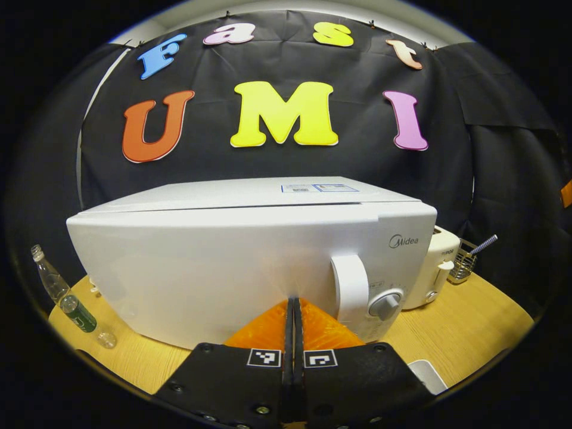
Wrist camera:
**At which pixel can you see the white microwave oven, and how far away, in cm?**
column 253, row 238, 12.0 centimetres

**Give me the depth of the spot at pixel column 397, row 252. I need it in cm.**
13.2

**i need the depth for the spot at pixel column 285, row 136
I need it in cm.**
56.7

